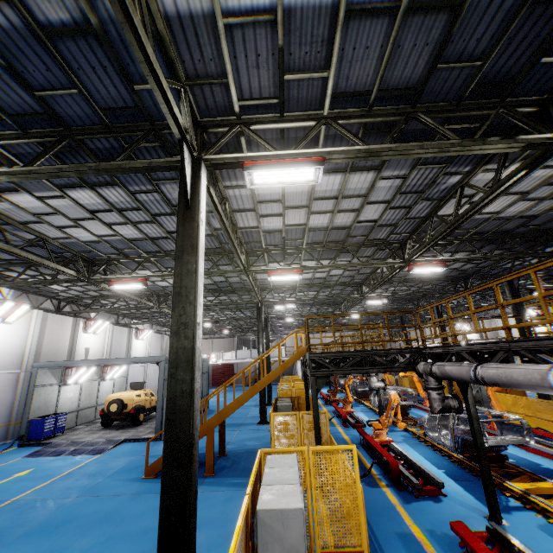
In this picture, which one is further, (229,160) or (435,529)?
(435,529)

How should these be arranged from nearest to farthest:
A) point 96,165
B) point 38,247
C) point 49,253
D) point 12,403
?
point 96,165 → point 49,253 → point 38,247 → point 12,403

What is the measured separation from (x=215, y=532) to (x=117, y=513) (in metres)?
3.31

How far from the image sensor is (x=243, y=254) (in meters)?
12.8

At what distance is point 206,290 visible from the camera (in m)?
20.7

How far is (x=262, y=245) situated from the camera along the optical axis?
13.1 meters

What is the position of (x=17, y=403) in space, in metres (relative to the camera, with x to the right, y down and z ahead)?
(-15.98, 7.87, 17.08)

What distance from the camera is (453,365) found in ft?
23.8

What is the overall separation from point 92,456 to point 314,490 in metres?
12.9

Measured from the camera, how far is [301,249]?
13352 millimetres

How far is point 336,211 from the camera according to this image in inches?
399

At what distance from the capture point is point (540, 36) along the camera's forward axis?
4.80m

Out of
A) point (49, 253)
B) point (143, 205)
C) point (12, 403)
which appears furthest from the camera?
point (12, 403)

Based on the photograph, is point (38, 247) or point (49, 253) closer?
point (49, 253)

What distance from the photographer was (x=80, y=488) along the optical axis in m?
9.73

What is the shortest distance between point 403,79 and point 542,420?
17184 millimetres

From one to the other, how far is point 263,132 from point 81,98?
3.73m

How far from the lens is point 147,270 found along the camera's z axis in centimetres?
1573

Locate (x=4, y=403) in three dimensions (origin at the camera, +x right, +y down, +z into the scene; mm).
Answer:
(-16170, 7532, 16453)

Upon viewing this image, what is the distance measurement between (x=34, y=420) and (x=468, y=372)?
21535 mm

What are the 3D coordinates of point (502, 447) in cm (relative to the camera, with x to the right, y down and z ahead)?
(814, 615, 996)

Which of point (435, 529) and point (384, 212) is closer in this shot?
point (435, 529)

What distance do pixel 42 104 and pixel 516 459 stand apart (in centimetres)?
1778
